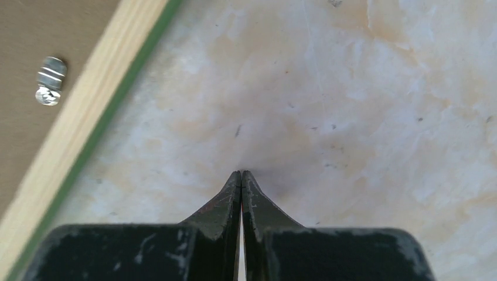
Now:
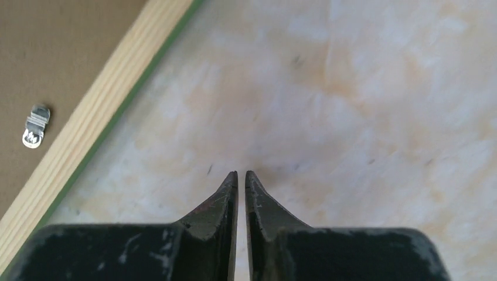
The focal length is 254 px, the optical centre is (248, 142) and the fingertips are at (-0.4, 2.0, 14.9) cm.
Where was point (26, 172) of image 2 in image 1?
[43, 134]
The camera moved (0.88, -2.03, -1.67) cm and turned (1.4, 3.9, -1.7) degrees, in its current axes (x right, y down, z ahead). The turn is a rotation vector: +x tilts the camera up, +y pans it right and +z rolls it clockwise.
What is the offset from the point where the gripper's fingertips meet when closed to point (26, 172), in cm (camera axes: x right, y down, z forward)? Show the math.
Match in image 1: (43, 134)
Lens distortion: small
Without the rotation = (43, 134) rotated by (-1.4, -3.9, 1.7) degrees = (13, 133)
Parallax in y = 133 - 172 = -39 px
Pixels from centre = 133 - 142 = -9 px
Depth = (focal length * move down - pixels from centre * move ahead) / parallax = (254 * (-2.03) - (-9) * (-1.67)) / (-39) = (-515.62 - 15.03) / (-39) = -530.65 / (-39) = 13.6 cm
Right of the camera: about -12.1 cm
Down from the camera: about 1.7 cm
From the fingertips = (right, down, depth) - fingertips = (-12.1, 1.7, 13.6) - (-0.4, 2.0, 14.9) = (-11.7, -0.3, -1.3) cm
If I closed now, would that point be between the fingertips? no
